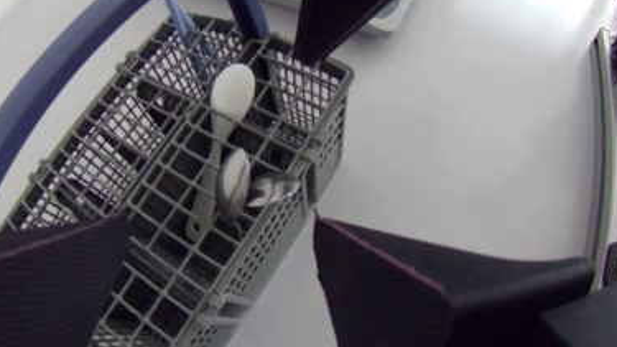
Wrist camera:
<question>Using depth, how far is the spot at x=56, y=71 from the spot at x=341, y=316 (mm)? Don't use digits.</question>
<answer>One hundred nineteen millimetres.</answer>
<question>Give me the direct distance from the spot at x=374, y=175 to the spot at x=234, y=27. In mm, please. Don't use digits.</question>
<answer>One hundred seventy-one millimetres.</answer>
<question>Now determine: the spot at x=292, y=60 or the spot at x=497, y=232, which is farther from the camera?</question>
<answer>The spot at x=497, y=232.</answer>
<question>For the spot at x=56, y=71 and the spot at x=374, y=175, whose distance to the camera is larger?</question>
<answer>The spot at x=374, y=175.</answer>
